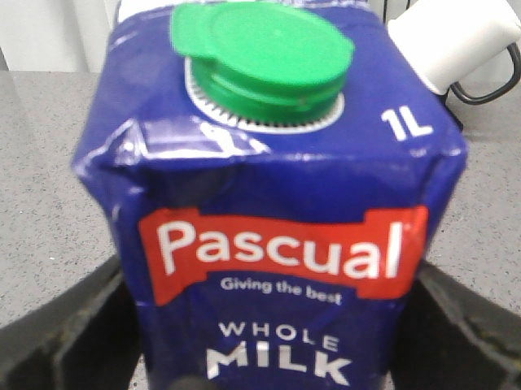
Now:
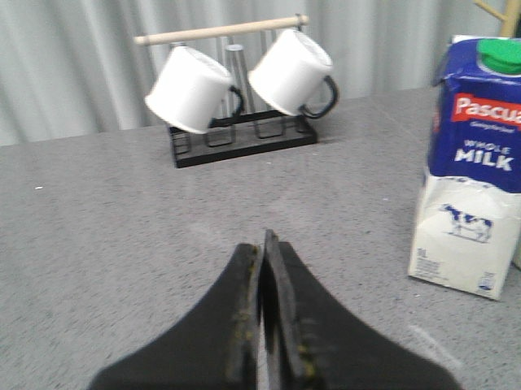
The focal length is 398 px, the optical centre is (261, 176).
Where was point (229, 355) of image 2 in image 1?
on the gripper
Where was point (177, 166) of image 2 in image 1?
hidden
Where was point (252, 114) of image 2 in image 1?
hidden
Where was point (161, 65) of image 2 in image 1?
out of view
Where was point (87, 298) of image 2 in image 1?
hidden
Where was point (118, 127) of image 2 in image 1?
hidden
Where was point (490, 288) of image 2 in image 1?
out of view
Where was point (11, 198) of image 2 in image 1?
[53, 140]
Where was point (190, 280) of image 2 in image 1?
hidden
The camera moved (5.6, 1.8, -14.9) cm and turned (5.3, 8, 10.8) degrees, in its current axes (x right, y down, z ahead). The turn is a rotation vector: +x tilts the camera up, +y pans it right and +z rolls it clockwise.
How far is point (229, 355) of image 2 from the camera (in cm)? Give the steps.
In image 1: it moves with the camera, so can't triangulate
Depth by eye ≈ 6.2 cm
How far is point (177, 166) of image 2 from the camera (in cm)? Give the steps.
In image 1: hidden, so can't triangulate
Depth by eye ≈ 59.2 cm
